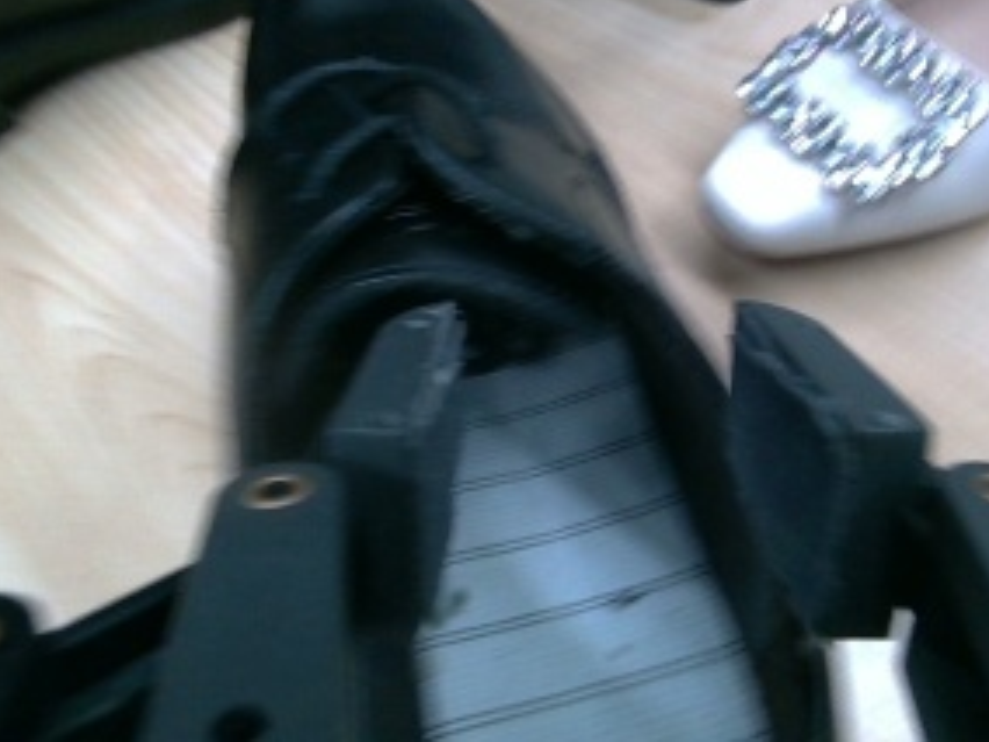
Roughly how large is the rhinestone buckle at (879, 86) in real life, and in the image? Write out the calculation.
Real span ≈ 4.3 cm
Edges: (809, 160), (925, 39)
Apparent span = √((925 − 809)² + (160 − 39)²) = 168 px
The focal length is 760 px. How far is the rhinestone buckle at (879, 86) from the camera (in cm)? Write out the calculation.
Depth = focal length × real span ÷ apparent span = 760 × 4.3 ÷ 168 = 19.5 cm
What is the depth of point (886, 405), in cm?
7.3
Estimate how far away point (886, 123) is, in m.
0.189
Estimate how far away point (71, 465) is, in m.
0.207
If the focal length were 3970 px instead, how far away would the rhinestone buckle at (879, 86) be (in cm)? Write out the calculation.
Depth = focal length × real span ÷ apparent span = 3970 × 4.3 ÷ 168 = 101.6 cm
